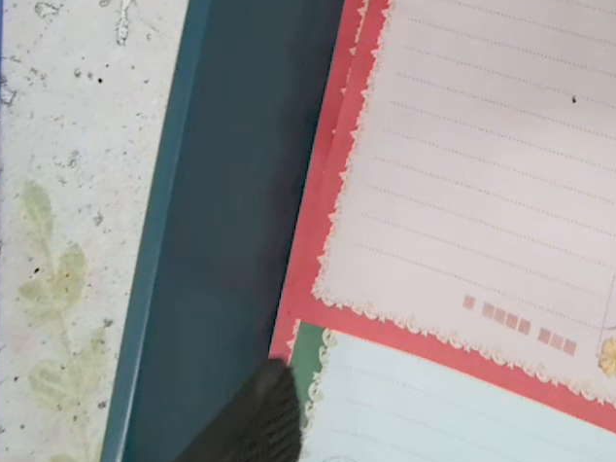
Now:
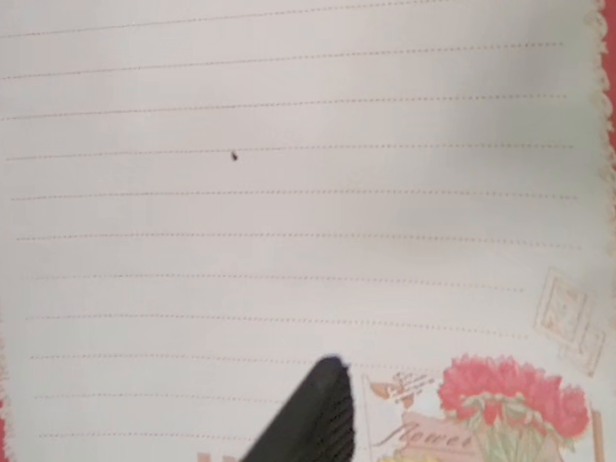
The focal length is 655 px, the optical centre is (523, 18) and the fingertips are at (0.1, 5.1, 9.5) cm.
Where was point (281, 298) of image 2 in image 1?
[573, 205]
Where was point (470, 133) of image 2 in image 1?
out of view
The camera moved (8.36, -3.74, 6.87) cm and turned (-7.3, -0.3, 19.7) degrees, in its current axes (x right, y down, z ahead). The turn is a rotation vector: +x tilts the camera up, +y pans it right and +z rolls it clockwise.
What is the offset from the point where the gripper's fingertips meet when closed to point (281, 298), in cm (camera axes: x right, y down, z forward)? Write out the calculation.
Match in image 1: (573, 205)
Lens distortion: small
Corrected for the turn = (573, 205) rotated by (7.3, 0.3, -19.7) degrees = (620, 92)
Parallax in x = 620 − 281 = 339 px
Pixels from centre = 620 − 523 = 97 px
Depth = (focal length × move right − pixels from centre × move ahead) / parallax = (655 × 8.36 − 97 × 6.87) / 339 = (5475.8 − 666.39) / 339 = 4809.41 / 339 = 14.2 cm
Right of the camera ≈ -5.3 cm
Down from the camera ≈ 5.7 cm
Offset = (right, down, depth) − fingertips = (-5.3, 5.7, 14.2) − (0.1, 5.1, 9.5) = (-5.4, 0.6, 4.7) cm
Between the fingers? no
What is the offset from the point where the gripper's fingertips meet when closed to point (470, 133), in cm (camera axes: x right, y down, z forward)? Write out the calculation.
Match in image 1: out of view, so can't triangulate
Depth by eye ≈ 12.8 cm
Right of the camera ≈ -1.0 cm
Down from the camera ≈ 2.1 cm
Offset = (right, down, depth) − fingertips = (-1.0, 2.1, 12.8) − (0.1, 5.1, 9.5) = (-1.1, -3.0, 3.3) cm
Between the fingers? no
